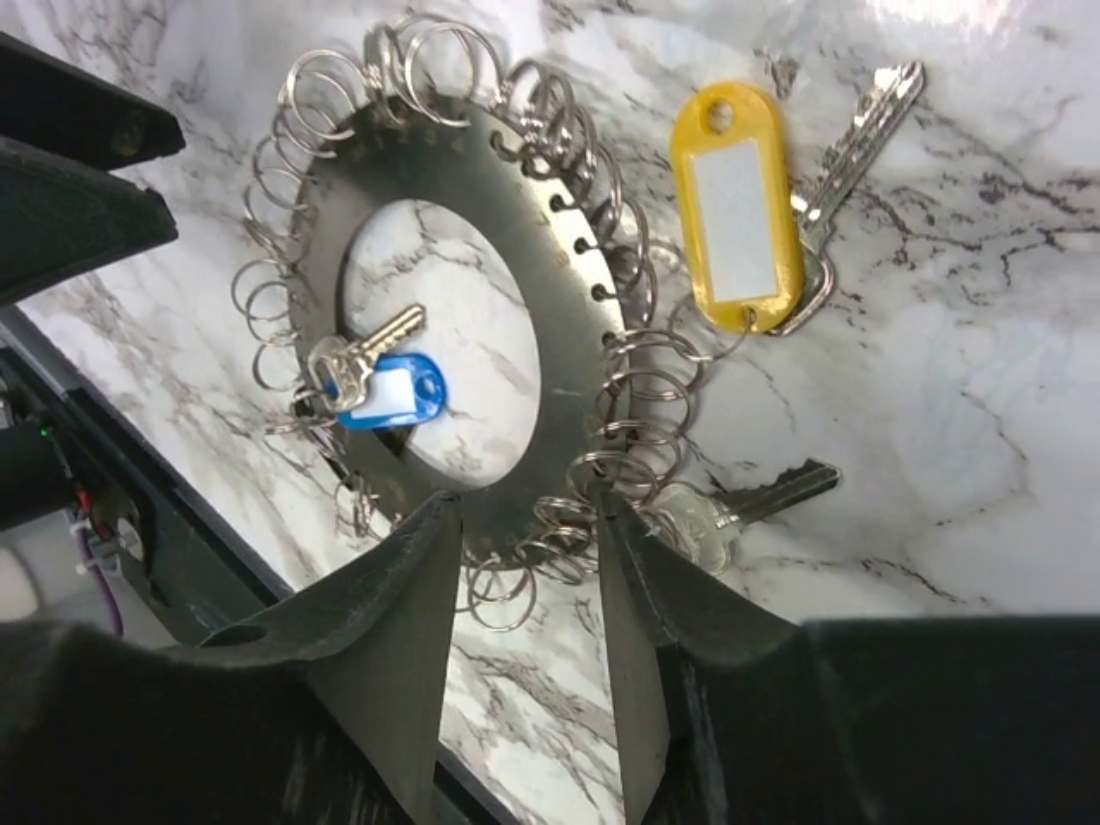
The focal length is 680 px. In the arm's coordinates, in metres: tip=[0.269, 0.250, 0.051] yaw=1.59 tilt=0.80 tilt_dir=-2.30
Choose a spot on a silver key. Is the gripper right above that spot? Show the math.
Silver key: at (700, 523)
Where the gripper would land: (603, 458)
Gap right in the image ≈ 0.025 m
Gap up in the image ≈ -0.014 m
Image right, in the arm's axes = (cos(yaw), sin(yaw)) = (cos(1.59), sin(1.59)) = (-0.019, 1.000)
Image up, in the arm's axes = (-sin(yaw), cos(yaw)) = (-1.000, -0.019)
Move = gap right * image right + gap up * image up = 0.025 * (-0.019, 1.000) + (-0.014) * (-1.000, -0.019) = (0.014, 0.025) m
New position = tip + move = (0.269, 0.250) + (0.014, 0.025) = (0.283, 0.275) m
Distance to move = sqrt(0.014^2 + 0.025^2) = 0.029 m
Lined up (within 0.02 m)? 0.029 >= 0.02, so no
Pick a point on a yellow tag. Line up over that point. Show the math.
Yellow tag: at (743, 250)
Where the gripper would land: (603, 458)
Gap right in the image ≈ 0.032 m
Gap up in the image ≈ 0.053 m
Image right, in the arm's axes = (cos(yaw), sin(yaw)) = (cos(1.59), sin(1.59)) = (-0.019, 1.000)
Image up, in the arm's axes = (-sin(yaw), cos(yaw)) = (-1.000, -0.019)
Move = gap right * image right + gap up * image up = 0.032 * (-0.019, 1.000) + 0.053 * (-1.000, -0.019) = (-0.054, 0.031) m
New position = tip + move = (0.269, 0.250) + (-0.054, 0.031) = (0.215, 0.281) m
Distance to move = sqrt((-0.054)^2 + 0.031^2) = 0.062 m
Lined up already (within 0.02 m)? 0.062 >= 0.02, so no
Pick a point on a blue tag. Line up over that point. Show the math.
Blue tag: at (406, 385)
Where the gripper would land: (603, 458)
Gap right in the image ≈ -0.076 m
Gap up in the image ≈ 0.004 m
Image right, in the arm's axes = (cos(yaw), sin(yaw)) = (cos(1.59), sin(1.59)) = (-0.019, 1.000)
Image up, in the arm's axes = (-sin(yaw), cos(yaw)) = (-1.000, -0.019)
Move = gap right * image right + gap up * image up = -0.076 * (-0.019, 1.000) + 0.004 * (-1.000, -0.019) = (-0.003, -0.076) m
New position = tip + move = (0.269, 0.250) + (-0.003, -0.076) = (0.266, 0.174) m
Distance to move = sqrt((-0.003)^2 + (-0.076)^2) = 0.076 m
Lined up already (within 0.02 m)? 0.076 >= 0.02, so no
